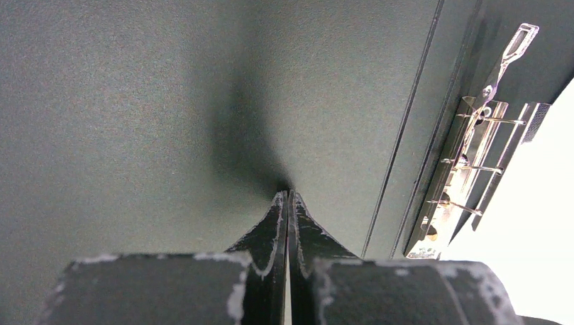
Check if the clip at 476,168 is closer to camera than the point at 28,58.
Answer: no
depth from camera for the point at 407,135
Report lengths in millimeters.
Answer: around 153 mm
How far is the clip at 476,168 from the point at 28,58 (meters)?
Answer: around 0.200 m
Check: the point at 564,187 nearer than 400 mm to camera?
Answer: yes
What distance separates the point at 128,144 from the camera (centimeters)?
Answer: around 12.9 cm
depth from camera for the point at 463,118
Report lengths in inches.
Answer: around 5.9 in
